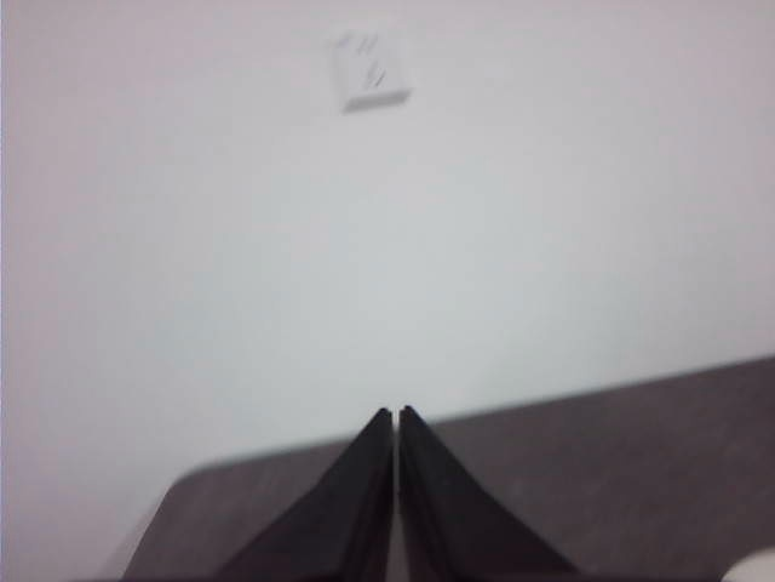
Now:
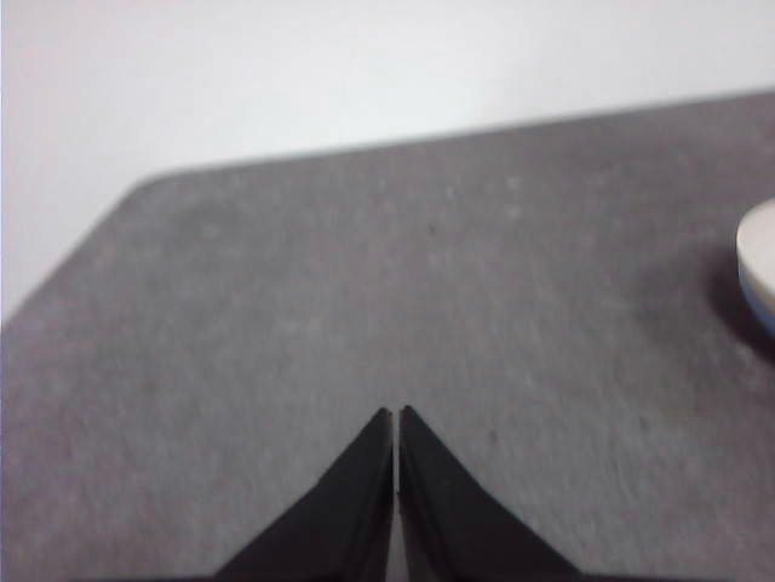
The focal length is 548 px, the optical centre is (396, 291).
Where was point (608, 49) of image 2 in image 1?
[575, 352]
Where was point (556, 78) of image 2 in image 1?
[534, 376]
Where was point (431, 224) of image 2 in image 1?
hidden
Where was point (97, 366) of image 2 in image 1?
out of view
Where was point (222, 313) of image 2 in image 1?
out of view
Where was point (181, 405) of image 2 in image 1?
out of view
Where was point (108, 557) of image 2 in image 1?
out of view
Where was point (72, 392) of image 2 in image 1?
out of view
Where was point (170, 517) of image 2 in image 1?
out of view
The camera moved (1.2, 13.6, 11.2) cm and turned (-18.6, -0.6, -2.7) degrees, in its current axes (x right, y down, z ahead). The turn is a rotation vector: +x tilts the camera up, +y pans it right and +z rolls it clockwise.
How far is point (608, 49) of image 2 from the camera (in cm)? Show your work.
Match in image 1: (575, 352)
Lens distortion: small
Corrected for the turn = (575, 352) rotated by (18.6, 0.6, 2.7) degrees = (585, 181)
Disparity in y = 181 - 49 = 132 px
Pixels from centre = 181 - 291 = -110 px
Depth = (focal length * move down - pixels from centre * move ahead) / disparity = (548 * 13.6 - (-110) * 11.2) / 132 = (7452.8 - (-1232)) / 132 = 8684.8 / 132 = 65.8 cm
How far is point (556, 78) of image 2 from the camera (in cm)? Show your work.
Match in image 1: (534, 376)
Lens distortion: small
Corrected for the turn = (534, 376) rotated by (18.6, 0.6, 2.7) degrees = (540, 203)
Disparity in y = 203 - 78 = 125 px
Pixels from centre = 203 - 291 = -88 px
Depth = (focal length * move down - pixels from centre * move ahead) / disparity = (548 * 13.6 - (-88) * 11.2) / 125 = (7452.8 - (-985.6)) / 125 = 8438.4 / 125 = 67.5 cm
